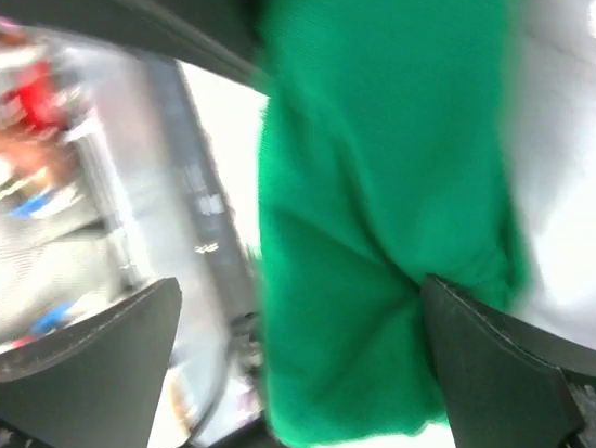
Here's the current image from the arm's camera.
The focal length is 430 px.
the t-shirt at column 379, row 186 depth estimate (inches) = 4.4
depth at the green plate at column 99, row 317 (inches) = no green plate visible
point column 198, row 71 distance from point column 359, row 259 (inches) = 9.2
